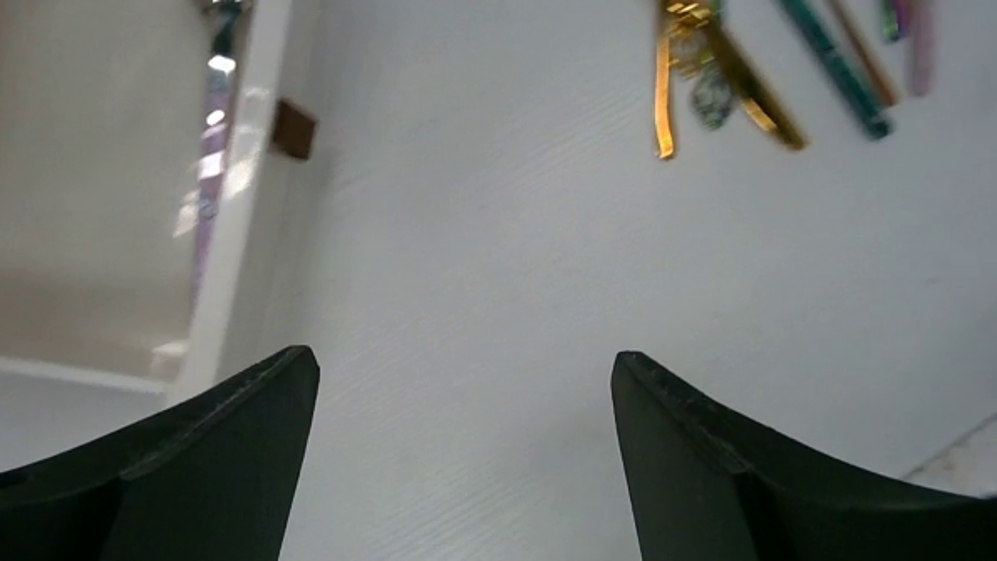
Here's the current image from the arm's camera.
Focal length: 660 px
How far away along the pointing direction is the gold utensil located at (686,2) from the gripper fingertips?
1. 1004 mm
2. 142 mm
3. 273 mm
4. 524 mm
3

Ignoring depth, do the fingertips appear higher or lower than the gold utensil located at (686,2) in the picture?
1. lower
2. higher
1

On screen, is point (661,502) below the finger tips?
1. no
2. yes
2

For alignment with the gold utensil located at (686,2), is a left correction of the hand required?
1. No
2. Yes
1

